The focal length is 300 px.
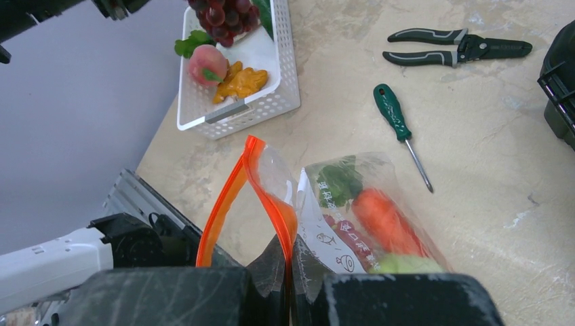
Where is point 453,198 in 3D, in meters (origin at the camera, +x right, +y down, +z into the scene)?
(0.189, 0.038, 0.343)

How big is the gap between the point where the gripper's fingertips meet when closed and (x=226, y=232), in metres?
0.373

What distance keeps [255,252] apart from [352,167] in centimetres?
20.2

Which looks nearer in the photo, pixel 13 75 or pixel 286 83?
pixel 286 83

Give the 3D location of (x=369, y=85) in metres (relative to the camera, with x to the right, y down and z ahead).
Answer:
(0.116, -0.121, 0.441)

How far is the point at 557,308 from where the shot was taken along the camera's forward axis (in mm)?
275

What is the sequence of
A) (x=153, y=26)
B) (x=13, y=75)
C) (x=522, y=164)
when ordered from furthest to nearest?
(x=153, y=26), (x=13, y=75), (x=522, y=164)

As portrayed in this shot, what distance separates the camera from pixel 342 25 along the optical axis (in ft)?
1.643

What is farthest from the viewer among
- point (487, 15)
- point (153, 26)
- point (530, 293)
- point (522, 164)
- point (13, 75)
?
point (153, 26)

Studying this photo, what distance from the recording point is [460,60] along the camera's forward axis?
379 mm

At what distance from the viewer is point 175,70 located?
26.91 inches

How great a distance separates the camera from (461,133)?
0.360 metres

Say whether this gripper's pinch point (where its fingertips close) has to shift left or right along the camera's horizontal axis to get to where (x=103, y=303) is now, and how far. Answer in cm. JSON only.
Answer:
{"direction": "left", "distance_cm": 1.7}

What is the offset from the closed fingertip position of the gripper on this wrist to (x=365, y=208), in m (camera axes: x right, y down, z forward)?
(0.084, 0.012, 0.187)

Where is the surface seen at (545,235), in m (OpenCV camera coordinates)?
(0.255, 0.069, 0.293)

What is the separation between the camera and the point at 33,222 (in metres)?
0.587

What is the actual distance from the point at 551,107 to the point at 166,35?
678 mm

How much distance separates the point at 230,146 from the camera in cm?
54.7

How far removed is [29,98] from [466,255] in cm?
71.3

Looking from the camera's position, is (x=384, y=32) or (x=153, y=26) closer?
(x=384, y=32)

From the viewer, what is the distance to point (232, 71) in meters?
0.569

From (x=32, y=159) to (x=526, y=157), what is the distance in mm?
780

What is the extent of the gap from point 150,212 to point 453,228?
546mm

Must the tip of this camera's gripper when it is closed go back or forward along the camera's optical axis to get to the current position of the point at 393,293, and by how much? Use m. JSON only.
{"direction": "back", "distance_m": 0.114}

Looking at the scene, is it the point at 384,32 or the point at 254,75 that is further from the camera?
the point at 254,75

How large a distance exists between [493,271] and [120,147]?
2.339 ft

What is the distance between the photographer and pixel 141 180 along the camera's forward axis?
0.652 metres
